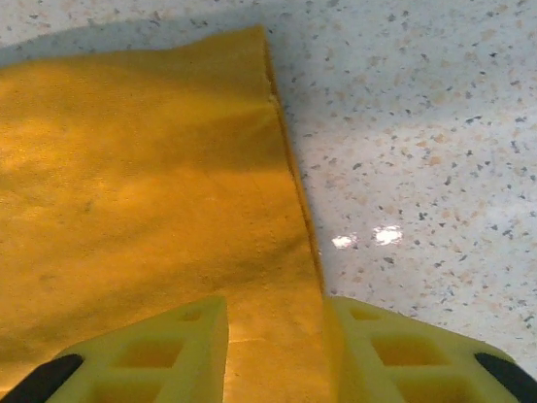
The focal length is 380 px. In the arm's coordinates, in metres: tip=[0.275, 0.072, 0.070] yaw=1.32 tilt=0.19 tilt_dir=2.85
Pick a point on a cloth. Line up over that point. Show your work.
Cloth: pixel (128, 182)
Going straight down, the gripper lands at: (272, 222)
Gap right in the picture ≈ -0.053 m
Gap up in the picture ≈ 0.018 m
Picture right, in the arm's axes = (cos(yaw), sin(yaw)) = (cos(1.32), sin(1.32)) = (0.248, 0.969)
Picture up, in the arm's axes = (-sin(yaw), cos(yaw)) = (-0.969, 0.248)
Move = gap right · picture right + gap up · picture up = -0.053 · (0.248, 0.969) + 0.018 · (-0.969, 0.248) = (-0.031, -0.047) m
Target = tip + move = (0.275, 0.072) + (-0.031, -0.047) = (0.244, 0.025) m
Distance to move = √((-0.031)² + (-0.047)²) = 0.056 m
Lined up already (within 0.02 m)? 0.056 ≥ 0.02, so no
